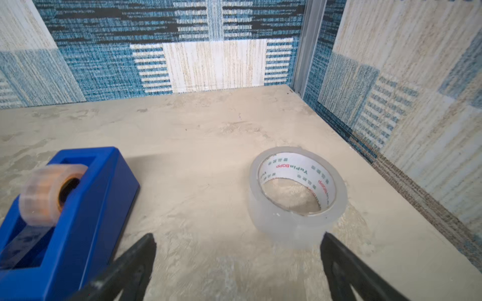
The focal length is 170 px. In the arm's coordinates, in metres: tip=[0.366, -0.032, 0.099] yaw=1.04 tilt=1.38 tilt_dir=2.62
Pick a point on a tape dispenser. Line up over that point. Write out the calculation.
Tape dispenser: pixel (65, 208)
Spot straight below the gripper: (240, 294)
Gap right in the image ≈ -0.135 m
Gap up in the image ≈ 0.032 m
Image right, in the arm's axes = (cos(yaw), sin(yaw)) = (cos(1.04), sin(1.04)) = (0.506, 0.862)
Image up, in the arm's axes = (-sin(yaw), cos(yaw)) = (-0.862, 0.506)
Move = gap right · image right + gap up · image up = -0.135 · (0.506, 0.862) + 0.032 · (-0.862, 0.506) = (-0.096, -0.100) m
Goal = tip + move = (0.366, -0.032) + (-0.096, -0.100) = (0.270, -0.132) m
Length of the move = √((-0.096)² + (-0.100)²) = 0.139 m
Lined up before the move (within 0.02 m)? 0.139 ≥ 0.02, so no
